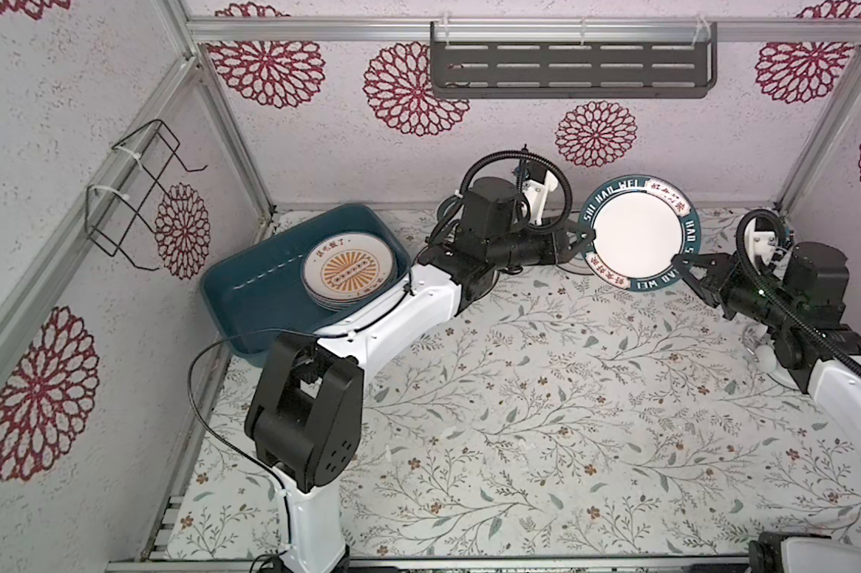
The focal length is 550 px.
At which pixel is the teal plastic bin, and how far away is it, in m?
(298, 280), 1.052 m
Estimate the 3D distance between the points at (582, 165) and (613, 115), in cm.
13.9
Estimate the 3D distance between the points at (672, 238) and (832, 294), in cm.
24.1
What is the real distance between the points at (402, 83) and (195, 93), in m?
0.38
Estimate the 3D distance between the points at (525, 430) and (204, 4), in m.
0.90
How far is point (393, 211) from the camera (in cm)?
124.2
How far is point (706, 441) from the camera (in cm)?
90.2
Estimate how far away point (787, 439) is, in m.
0.91
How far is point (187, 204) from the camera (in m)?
0.99
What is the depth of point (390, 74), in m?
1.04
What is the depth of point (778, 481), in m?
0.86
